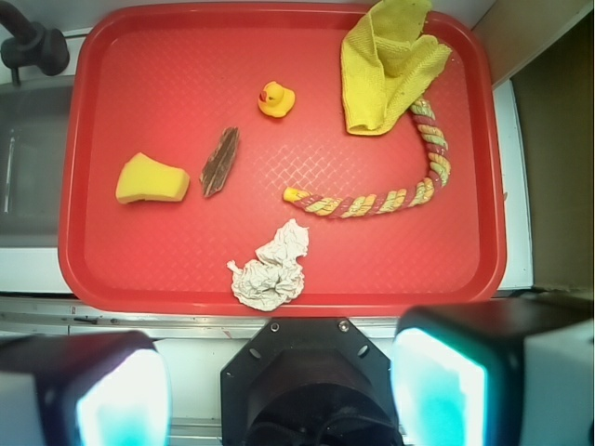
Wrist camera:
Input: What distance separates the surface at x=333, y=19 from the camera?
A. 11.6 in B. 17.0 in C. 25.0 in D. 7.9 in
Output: A.
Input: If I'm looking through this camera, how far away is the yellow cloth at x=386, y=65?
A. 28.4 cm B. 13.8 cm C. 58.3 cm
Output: A.
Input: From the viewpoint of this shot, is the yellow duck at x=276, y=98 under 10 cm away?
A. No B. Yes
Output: A.
